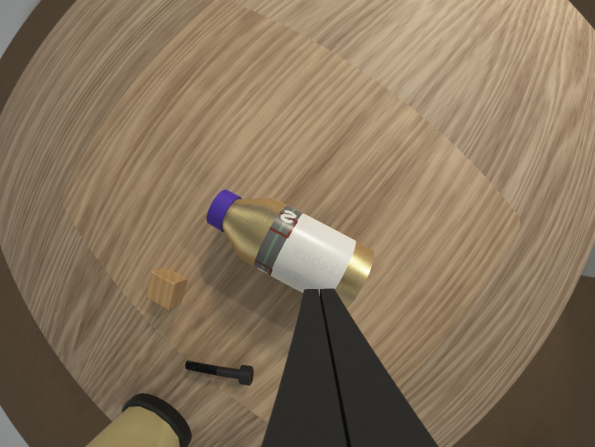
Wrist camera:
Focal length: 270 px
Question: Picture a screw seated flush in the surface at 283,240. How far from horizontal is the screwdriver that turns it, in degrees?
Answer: 81

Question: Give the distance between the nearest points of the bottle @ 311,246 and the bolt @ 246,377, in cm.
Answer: 9.1

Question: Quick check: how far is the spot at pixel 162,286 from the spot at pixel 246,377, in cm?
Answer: 10.7

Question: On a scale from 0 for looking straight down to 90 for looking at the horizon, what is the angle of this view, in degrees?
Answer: 5

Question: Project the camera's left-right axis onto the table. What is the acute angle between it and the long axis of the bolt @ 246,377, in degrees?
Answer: 2

